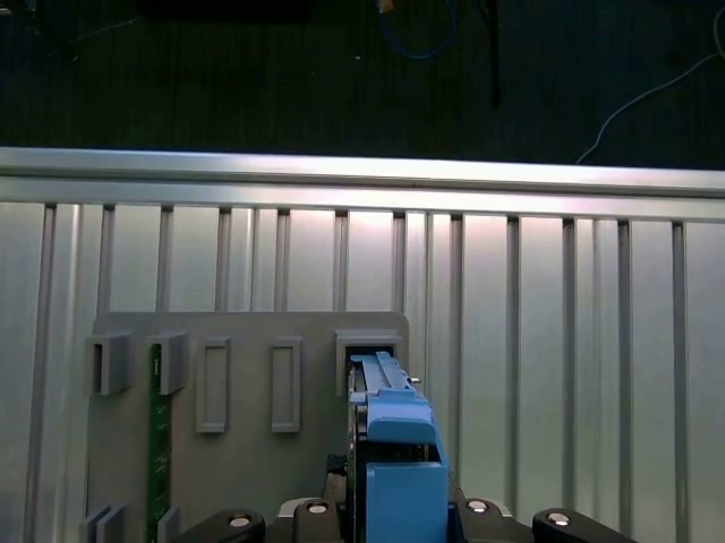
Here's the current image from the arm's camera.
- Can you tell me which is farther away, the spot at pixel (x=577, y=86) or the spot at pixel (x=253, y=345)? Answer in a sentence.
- In this photo, of the spot at pixel (x=577, y=86) and the spot at pixel (x=253, y=345), the more distant one is the spot at pixel (x=577, y=86).
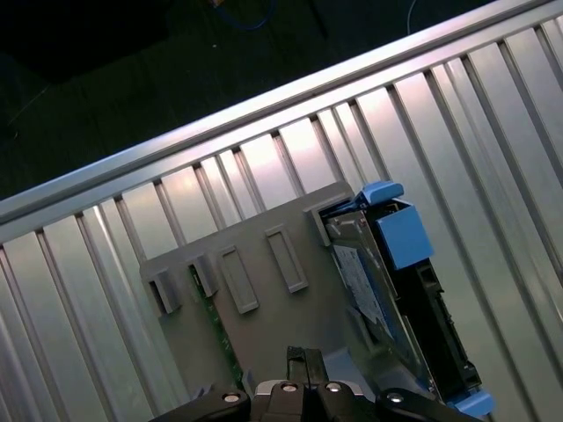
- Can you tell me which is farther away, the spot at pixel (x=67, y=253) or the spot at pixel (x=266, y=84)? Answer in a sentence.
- In this photo, of the spot at pixel (x=67, y=253) and the spot at pixel (x=266, y=84), the more distant one is the spot at pixel (x=266, y=84).
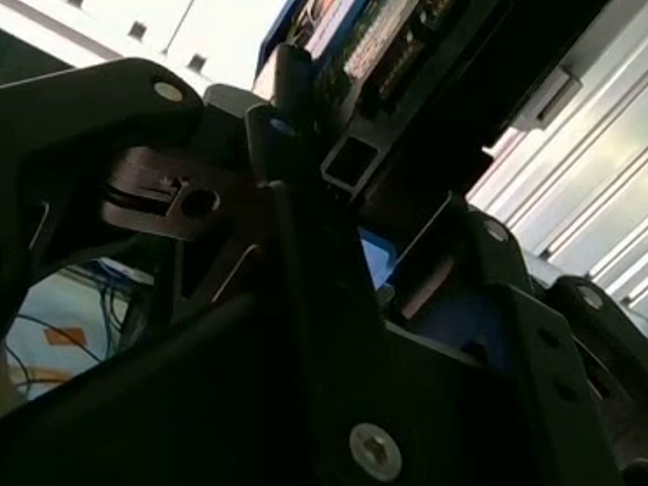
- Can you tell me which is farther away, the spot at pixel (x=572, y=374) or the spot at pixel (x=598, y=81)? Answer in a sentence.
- In this photo, of the spot at pixel (x=572, y=374) and the spot at pixel (x=598, y=81), the more distant one is the spot at pixel (x=598, y=81).
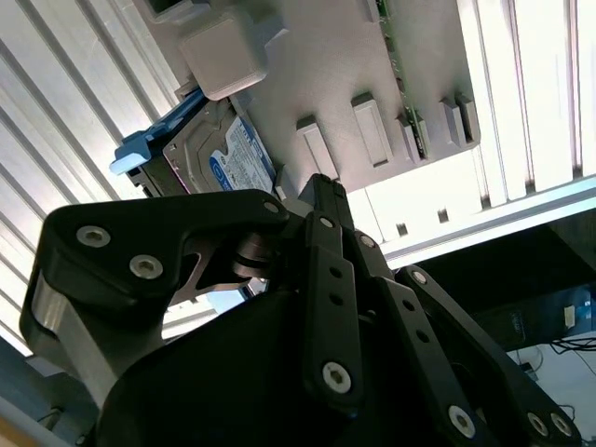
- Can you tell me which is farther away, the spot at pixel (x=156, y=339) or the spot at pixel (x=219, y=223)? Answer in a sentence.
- In this photo, of the spot at pixel (x=156, y=339) and the spot at pixel (x=219, y=223), the more distant one is the spot at pixel (x=219, y=223).
